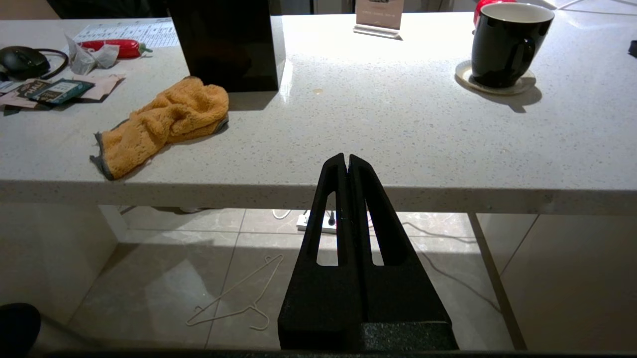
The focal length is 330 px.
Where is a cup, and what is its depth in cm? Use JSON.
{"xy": [507, 42], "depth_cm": 42.2}
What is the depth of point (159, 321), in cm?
104.4
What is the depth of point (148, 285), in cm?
112.9
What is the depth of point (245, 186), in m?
0.319
